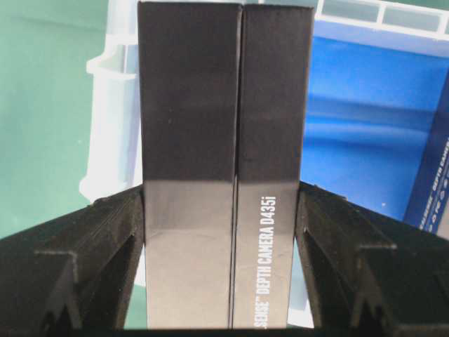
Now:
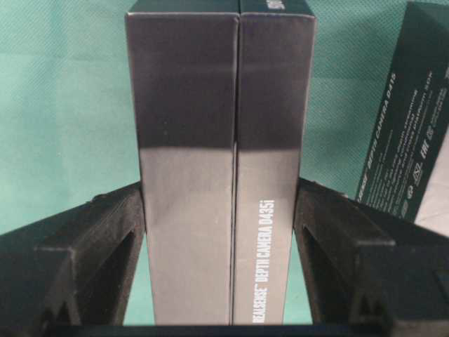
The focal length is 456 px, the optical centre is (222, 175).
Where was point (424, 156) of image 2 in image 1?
out of view
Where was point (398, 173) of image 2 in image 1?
out of view
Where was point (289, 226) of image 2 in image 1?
moved
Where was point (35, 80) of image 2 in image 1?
hidden
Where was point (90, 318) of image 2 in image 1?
on the gripper
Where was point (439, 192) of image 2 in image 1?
out of view
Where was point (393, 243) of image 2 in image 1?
on the gripper
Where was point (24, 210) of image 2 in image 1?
out of view
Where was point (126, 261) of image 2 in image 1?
on the gripper
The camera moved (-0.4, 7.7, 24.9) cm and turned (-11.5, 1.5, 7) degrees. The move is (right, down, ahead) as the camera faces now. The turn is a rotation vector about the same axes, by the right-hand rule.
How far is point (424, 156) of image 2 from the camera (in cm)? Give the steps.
Same point in image 1: out of view, so can't triangulate
Depth ≈ 16.0 cm
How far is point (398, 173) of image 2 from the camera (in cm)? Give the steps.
Same point in image 1: out of view, so can't triangulate
Depth ≈ 18.6 cm
